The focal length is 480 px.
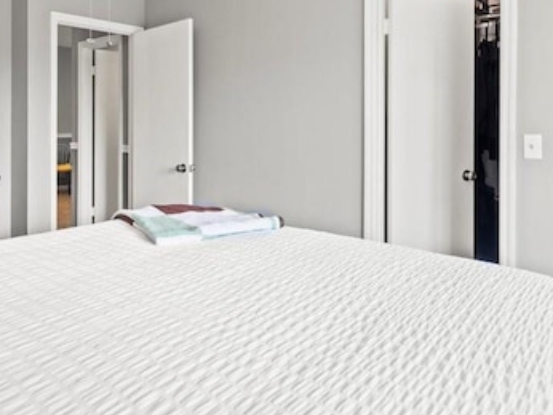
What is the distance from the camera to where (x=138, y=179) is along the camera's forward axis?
12.6ft

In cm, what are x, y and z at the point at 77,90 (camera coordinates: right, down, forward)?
(-194, -114, 433)

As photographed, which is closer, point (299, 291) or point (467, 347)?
point (467, 347)

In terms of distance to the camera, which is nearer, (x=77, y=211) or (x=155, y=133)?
(x=155, y=133)

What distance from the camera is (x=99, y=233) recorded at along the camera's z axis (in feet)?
6.03

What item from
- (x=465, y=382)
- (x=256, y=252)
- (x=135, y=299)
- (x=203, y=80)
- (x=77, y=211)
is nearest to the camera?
(x=465, y=382)

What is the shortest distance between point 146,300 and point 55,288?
268mm

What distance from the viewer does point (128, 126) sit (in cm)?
400

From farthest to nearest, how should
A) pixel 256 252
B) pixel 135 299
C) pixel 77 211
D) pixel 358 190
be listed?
pixel 77 211, pixel 358 190, pixel 256 252, pixel 135 299

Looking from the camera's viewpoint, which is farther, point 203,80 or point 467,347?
point 203,80

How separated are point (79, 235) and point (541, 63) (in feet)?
6.97

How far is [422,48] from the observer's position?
118 inches

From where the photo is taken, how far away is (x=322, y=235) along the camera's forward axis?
2000mm

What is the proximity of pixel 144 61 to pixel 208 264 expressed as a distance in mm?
2662

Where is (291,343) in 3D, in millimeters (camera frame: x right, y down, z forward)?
(21, 261, 1010)

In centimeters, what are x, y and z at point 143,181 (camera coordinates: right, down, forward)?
(-109, -21, 380)

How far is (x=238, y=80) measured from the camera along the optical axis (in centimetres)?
331

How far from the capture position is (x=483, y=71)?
10.8 feet

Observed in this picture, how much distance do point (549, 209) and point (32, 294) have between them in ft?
7.14

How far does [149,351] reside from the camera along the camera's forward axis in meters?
0.92

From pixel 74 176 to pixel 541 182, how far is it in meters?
3.74

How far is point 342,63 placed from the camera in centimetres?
285

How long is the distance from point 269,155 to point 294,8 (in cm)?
96
